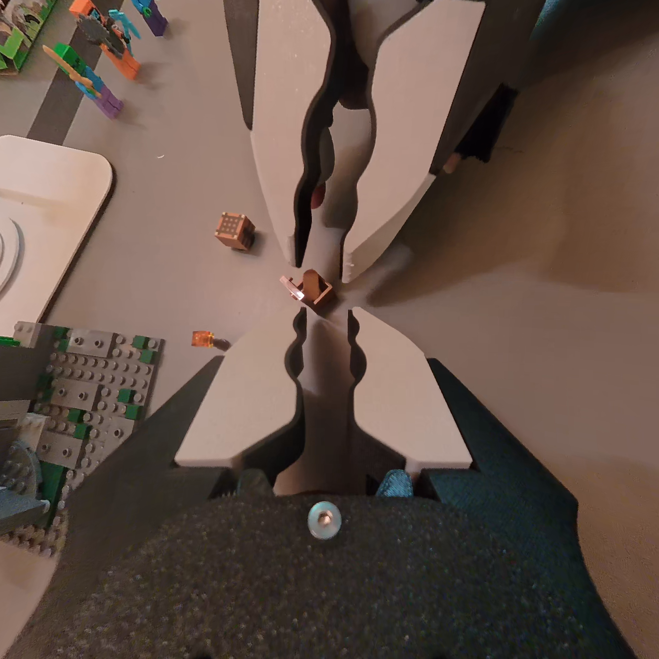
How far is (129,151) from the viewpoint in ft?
0.707

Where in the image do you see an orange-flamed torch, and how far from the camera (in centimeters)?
(208, 338), 14.5 centimeters

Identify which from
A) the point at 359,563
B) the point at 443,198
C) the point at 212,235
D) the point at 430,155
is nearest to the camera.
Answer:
the point at 359,563

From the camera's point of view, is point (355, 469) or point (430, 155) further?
point (355, 469)

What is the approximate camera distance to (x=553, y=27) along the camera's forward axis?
0.530ft

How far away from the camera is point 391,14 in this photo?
3.72 inches

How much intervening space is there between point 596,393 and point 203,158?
26.7 centimetres

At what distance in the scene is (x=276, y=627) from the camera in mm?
38

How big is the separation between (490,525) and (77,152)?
33.8cm

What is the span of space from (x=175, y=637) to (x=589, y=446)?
0.154 m

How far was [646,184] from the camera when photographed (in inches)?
5.28

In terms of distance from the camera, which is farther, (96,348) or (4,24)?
(4,24)

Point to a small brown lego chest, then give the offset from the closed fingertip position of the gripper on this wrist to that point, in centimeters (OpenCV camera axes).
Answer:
(317, 292), offset (-0.5, -1.0, -0.1)

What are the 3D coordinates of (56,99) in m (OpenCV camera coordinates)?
(-0.247, -0.207, 0.249)

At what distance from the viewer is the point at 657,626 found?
10.2 cm

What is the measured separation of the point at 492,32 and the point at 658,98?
14.4 cm

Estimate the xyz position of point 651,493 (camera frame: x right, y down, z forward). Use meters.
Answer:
(0.128, 0.065, 0.110)

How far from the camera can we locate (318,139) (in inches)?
4.39

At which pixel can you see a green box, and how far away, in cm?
(18, 39), 25.8 cm

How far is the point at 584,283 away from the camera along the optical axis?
5.15 inches

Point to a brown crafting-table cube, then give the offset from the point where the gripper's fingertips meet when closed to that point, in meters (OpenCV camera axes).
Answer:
(235, 231), offset (-0.053, -0.047, 0.016)

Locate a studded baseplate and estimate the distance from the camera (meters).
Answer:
(103, 374), 0.172 meters

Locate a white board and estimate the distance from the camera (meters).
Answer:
(53, 214), 0.212 meters
